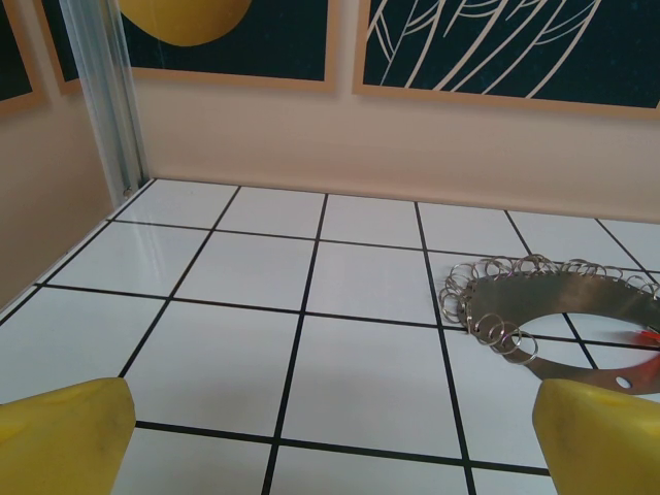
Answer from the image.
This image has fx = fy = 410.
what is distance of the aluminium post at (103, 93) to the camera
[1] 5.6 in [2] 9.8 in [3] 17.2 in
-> 3
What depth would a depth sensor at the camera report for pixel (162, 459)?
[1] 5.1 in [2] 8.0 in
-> 2
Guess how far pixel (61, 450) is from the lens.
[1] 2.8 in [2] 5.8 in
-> 1
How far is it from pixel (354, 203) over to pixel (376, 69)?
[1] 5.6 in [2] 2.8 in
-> 1
